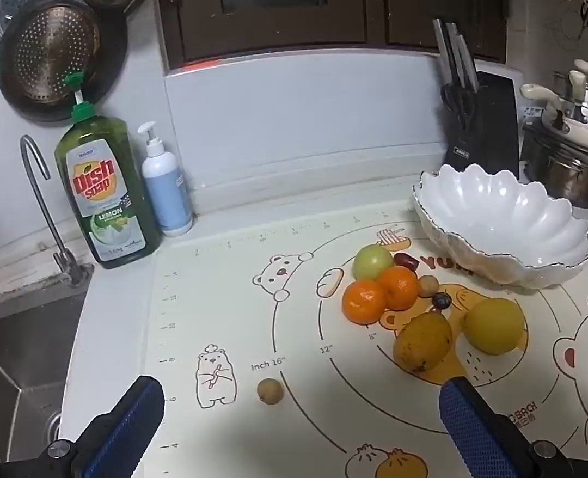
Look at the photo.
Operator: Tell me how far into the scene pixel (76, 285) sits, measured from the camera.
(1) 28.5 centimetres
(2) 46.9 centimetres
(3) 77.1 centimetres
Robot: (2)
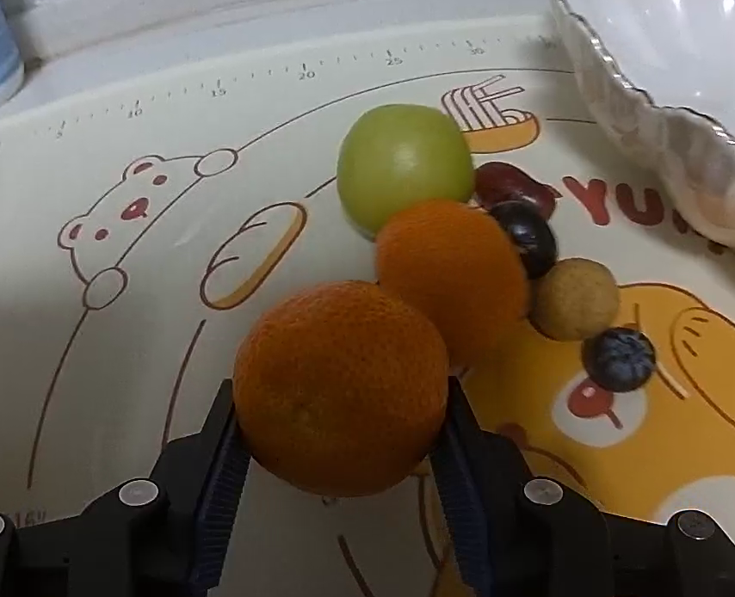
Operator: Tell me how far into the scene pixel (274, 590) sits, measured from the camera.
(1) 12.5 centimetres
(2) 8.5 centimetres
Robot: (1)
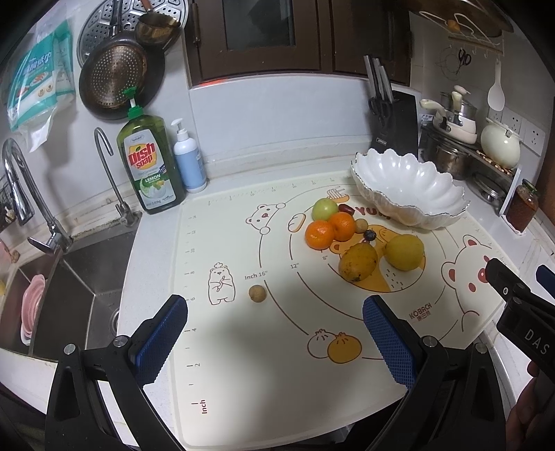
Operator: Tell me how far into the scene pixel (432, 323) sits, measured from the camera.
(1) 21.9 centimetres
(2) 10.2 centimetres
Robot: (1)
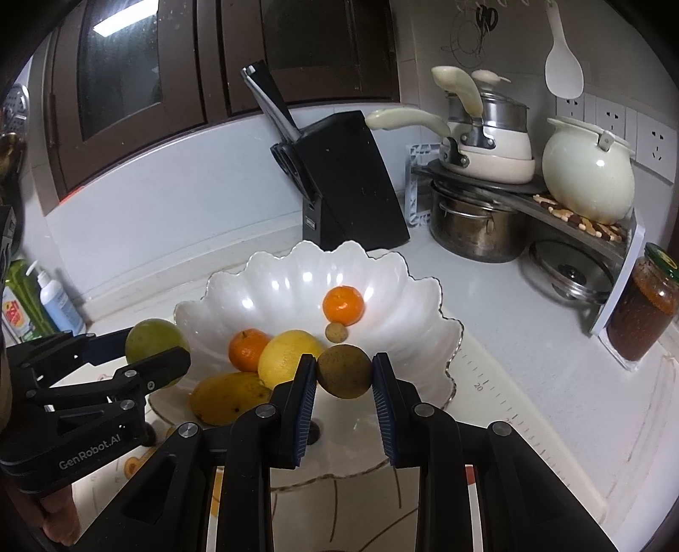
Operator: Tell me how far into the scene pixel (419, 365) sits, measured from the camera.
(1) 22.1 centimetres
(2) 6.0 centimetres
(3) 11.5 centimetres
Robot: (1)
